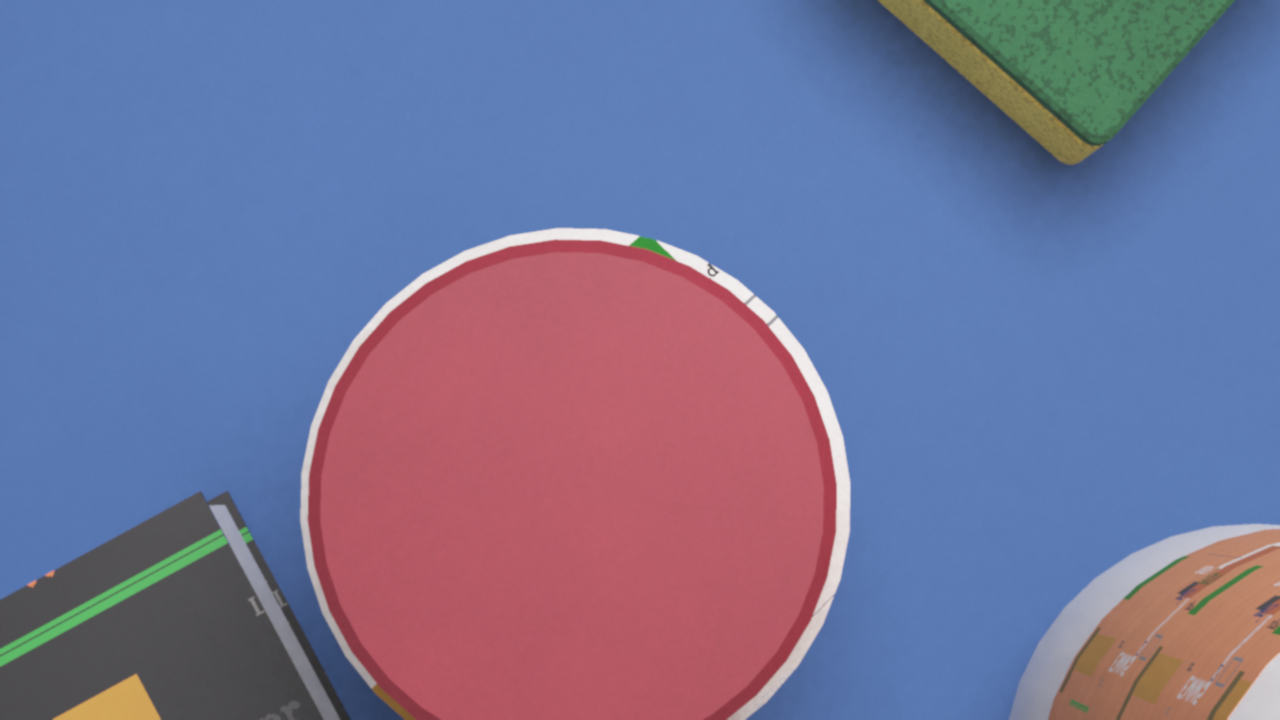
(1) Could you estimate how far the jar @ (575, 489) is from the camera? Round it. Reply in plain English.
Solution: It's roughly 38 cm from the lens.
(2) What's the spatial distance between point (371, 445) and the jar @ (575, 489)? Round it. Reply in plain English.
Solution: About 3 cm apart.
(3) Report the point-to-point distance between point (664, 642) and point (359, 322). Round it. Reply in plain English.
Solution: Looks like 13 cm.
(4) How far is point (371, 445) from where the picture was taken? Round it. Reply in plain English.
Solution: About 38 cm.
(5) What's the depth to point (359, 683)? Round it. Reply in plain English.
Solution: 48 cm from the camera.
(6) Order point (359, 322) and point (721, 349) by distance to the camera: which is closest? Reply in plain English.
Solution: It looks like point (721, 349) is nearer.
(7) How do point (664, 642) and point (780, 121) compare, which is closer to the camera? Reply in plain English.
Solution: Point (664, 642) is closer to the camera.
